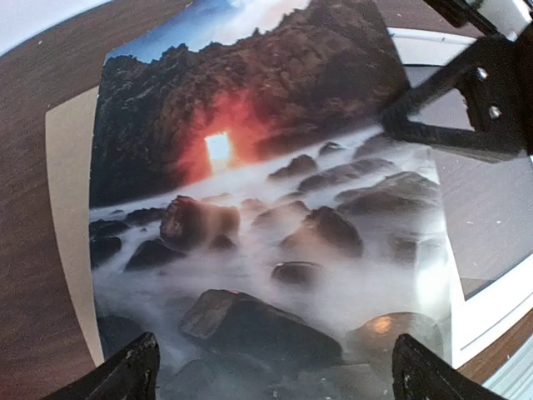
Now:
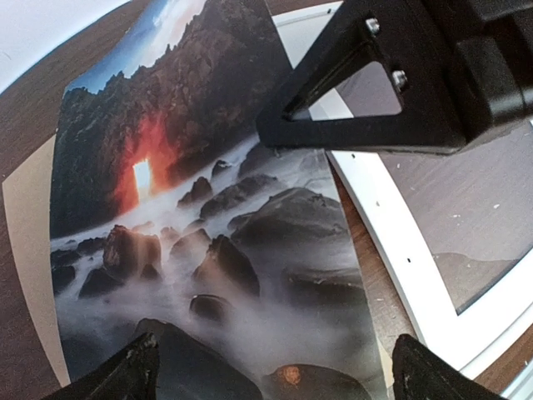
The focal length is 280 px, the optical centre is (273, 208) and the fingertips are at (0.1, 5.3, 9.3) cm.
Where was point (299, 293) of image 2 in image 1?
[404, 252]
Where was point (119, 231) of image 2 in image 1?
[183, 201]
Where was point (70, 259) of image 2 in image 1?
[115, 230]
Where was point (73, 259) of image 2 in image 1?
[120, 230]
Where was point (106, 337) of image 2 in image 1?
[157, 311]
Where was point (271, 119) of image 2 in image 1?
[398, 119]
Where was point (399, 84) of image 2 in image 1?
[496, 115]
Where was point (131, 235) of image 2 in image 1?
[199, 206]
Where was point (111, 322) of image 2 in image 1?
[165, 295]
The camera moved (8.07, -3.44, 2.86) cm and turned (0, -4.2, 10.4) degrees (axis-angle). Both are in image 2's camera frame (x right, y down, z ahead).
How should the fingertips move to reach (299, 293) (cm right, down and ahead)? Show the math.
In image 1: (404, 252)
Lens distortion: too large to triangulate
Depth: about 11.6 cm
Right of the camera: about 1.1 cm
Down from the camera: about 3.7 cm
From the fingertips = (right, down, depth) - fingertips = (1.1, 3.7, 11.6) - (0.1, 5.3, 9.3) = (1.0, -1.6, 2.3) cm
Is that point where the fingertips would close? no
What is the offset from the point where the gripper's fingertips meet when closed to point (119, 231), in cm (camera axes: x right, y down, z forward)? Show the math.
In image 1: (183, 201)
Lens distortion: too large to triangulate
Depth: about 22.6 cm
Right of the camera: about -13.9 cm
Down from the camera: about 2.1 cm
From the fingertips = (right, down, depth) - fingertips = (-13.9, 2.1, 22.6) - (0.1, 5.3, 9.3) = (-14.0, -3.2, 13.3) cm
Is that point where the fingertips would close? no
